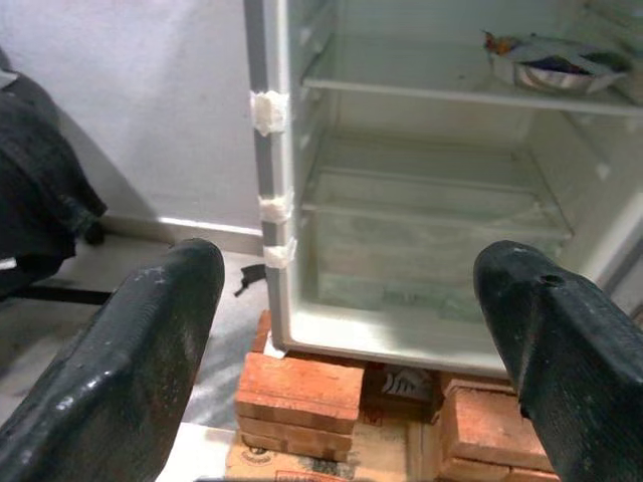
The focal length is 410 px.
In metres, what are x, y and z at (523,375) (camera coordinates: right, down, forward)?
(0.039, 0.027, 0.078)

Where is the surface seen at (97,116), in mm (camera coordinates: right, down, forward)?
(-523, -273, 918)

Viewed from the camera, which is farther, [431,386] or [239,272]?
[239,272]

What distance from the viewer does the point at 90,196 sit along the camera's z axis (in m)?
0.730

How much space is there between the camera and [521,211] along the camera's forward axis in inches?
23.95

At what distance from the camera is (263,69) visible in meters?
0.373

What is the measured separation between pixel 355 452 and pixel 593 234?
562mm

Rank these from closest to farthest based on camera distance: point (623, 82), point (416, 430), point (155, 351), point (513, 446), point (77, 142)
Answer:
point (155, 351), point (623, 82), point (513, 446), point (416, 430), point (77, 142)

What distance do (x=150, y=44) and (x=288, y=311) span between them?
0.607 metres

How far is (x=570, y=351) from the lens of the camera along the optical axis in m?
0.065

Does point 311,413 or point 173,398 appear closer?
point 173,398

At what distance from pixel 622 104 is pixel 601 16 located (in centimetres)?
17.1

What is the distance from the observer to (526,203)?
0.647 meters

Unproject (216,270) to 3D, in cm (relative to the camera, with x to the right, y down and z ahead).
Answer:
(-2.6, 0.8, 9.7)

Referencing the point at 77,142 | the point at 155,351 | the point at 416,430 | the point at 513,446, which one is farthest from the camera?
the point at 77,142

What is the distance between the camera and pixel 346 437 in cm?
67.6

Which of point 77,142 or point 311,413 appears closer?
point 311,413

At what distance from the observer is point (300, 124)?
490 millimetres

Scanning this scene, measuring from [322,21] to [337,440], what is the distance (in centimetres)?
65.4

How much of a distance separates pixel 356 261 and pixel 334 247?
0.045m

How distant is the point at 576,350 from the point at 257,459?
0.809 meters

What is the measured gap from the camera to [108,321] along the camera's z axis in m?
0.061

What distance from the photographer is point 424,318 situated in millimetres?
706
